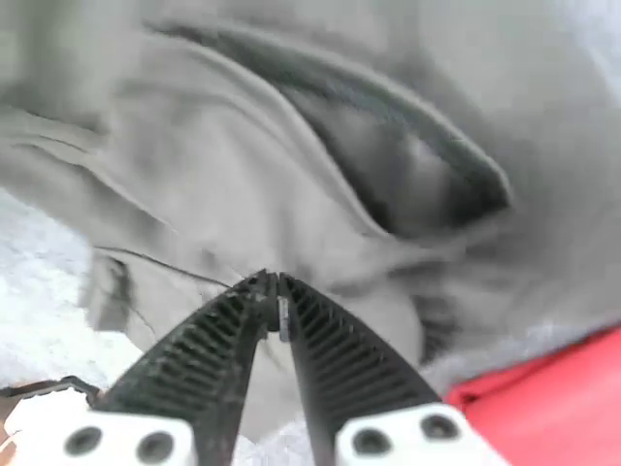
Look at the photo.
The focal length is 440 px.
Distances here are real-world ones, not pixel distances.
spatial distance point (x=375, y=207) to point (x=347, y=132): 2.6 cm
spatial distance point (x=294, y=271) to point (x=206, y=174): 4.6 cm
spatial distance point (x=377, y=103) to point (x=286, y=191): 4.0 cm
